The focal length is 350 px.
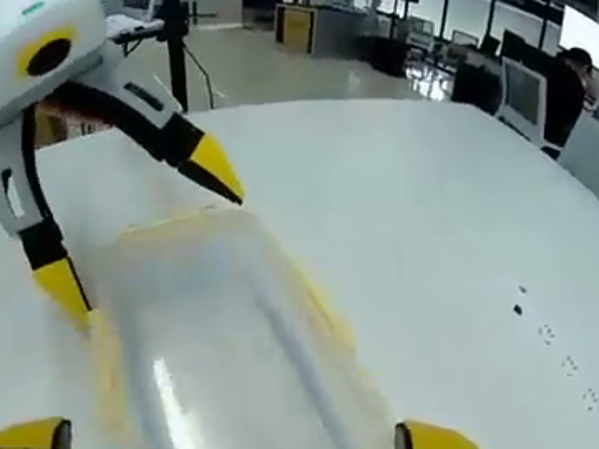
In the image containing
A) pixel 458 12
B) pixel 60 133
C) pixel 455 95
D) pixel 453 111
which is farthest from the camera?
pixel 458 12

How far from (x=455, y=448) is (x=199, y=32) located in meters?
6.318

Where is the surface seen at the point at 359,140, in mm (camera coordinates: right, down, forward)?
(93, -128, 517)

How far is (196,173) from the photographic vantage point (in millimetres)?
204

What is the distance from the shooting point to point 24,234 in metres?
0.138

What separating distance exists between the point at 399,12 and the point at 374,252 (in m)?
4.967

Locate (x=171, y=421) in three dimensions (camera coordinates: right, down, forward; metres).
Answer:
(-0.072, 0.118, 0.173)

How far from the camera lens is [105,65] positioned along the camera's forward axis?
164mm

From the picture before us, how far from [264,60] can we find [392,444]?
4153mm

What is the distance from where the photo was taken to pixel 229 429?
0.580 ft

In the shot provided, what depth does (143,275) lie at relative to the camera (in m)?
0.259

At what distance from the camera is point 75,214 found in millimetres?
307

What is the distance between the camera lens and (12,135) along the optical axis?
0.131m

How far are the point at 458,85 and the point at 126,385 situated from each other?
4.051 m

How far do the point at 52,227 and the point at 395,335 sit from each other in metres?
0.241

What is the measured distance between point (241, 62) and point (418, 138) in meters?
3.592

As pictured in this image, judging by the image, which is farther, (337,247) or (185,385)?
(337,247)

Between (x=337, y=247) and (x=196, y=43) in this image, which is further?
(x=196, y=43)

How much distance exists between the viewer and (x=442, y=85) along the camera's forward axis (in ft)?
12.734

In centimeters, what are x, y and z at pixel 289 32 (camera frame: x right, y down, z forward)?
(-1.7, -261.8, 424.5)

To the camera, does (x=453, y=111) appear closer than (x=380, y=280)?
No

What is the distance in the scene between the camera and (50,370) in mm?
178

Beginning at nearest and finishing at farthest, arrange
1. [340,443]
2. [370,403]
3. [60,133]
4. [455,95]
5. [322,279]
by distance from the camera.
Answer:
[340,443], [370,403], [322,279], [60,133], [455,95]
